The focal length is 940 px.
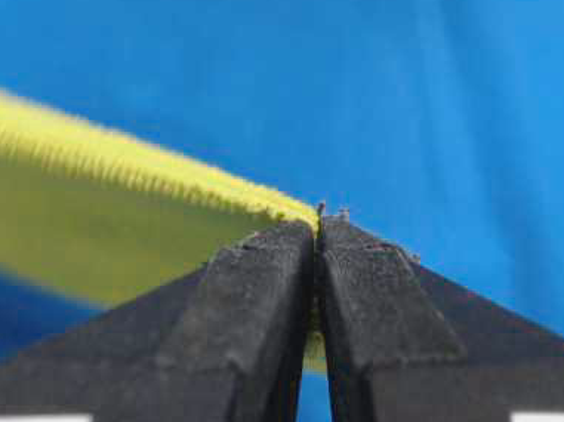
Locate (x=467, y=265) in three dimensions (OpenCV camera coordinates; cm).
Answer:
(6.1, 1.8, 30.9)

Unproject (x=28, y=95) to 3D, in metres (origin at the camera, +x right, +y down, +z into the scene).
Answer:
(-0.097, -0.044, 0.363)

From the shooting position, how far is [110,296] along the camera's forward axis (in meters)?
0.209

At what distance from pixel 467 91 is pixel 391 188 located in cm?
4.7

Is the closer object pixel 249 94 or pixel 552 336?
pixel 552 336

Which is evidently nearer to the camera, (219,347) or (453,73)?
(219,347)

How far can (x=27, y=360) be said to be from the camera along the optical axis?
90 mm

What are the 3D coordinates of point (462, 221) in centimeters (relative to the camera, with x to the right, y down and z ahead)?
(6.1, 0.3, 31.5)

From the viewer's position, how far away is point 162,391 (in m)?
0.089

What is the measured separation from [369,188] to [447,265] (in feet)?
0.126

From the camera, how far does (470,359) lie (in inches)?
3.71

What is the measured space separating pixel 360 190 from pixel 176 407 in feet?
0.791

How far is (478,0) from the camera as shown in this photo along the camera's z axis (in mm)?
351

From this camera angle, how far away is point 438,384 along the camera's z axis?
90 mm

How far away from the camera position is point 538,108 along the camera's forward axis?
1.076 ft

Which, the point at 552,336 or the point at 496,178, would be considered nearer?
the point at 552,336

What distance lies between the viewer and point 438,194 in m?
0.320

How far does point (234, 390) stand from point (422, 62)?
0.886 ft

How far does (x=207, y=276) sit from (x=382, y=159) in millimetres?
213

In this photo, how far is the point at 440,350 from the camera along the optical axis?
0.097 meters
